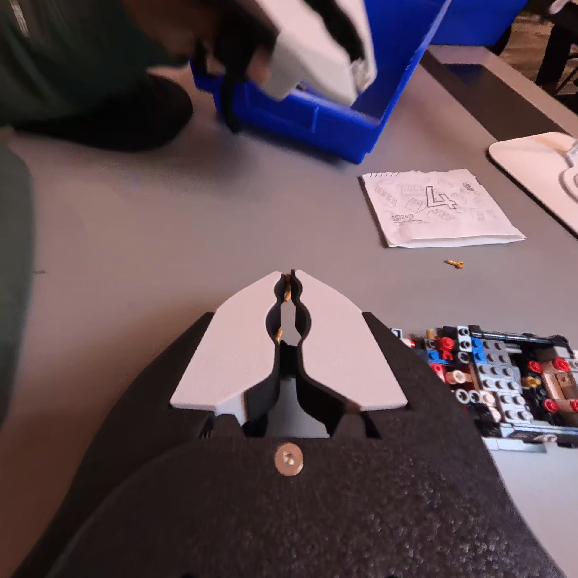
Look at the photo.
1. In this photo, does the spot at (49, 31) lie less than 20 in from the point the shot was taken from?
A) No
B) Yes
B)
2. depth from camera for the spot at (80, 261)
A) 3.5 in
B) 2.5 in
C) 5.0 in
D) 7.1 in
D)
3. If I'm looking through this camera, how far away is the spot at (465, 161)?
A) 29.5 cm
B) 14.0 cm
A)
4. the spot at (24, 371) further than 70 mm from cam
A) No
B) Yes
B)
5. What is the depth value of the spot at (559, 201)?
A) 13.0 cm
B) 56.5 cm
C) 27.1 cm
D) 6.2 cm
C)
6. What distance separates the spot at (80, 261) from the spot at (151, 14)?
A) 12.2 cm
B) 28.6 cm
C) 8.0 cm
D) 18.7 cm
D)
